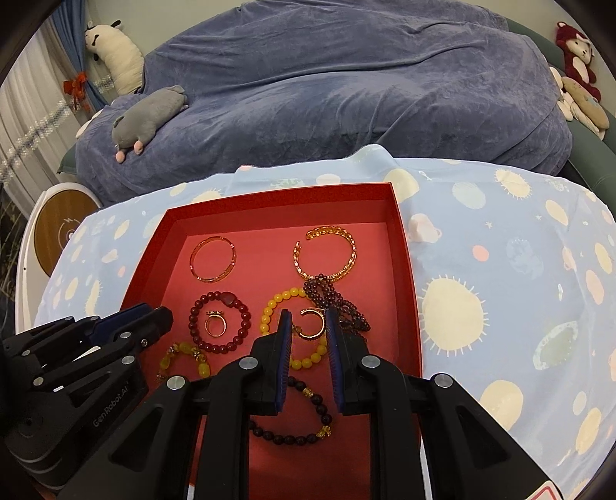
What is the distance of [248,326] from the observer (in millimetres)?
188

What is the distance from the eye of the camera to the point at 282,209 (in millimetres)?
225

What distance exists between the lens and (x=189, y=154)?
2.322 ft

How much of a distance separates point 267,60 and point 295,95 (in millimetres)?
405

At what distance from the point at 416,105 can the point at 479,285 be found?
62.5 cm

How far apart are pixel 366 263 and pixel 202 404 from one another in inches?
6.68

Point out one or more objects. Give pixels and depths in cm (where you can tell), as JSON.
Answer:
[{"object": "red cardboard tray", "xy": [408, 277], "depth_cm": 14.0}, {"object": "small open gold hoop", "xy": [312, 325]}]

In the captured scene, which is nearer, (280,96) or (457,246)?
(457,246)

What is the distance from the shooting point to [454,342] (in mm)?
149

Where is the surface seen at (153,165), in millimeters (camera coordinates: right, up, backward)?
(-610, 365, -736)

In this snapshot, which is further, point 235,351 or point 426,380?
point 235,351

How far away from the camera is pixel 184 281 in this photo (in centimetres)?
23.0

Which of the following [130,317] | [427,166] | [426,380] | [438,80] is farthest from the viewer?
[438,80]

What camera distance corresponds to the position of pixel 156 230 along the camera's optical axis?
0.717 feet

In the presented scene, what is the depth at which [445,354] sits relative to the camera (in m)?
0.146

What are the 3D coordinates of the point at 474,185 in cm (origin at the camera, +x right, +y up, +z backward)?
(20.7, 9.2, -23.8)

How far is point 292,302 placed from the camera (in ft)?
0.645

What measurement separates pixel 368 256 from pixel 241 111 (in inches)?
28.40
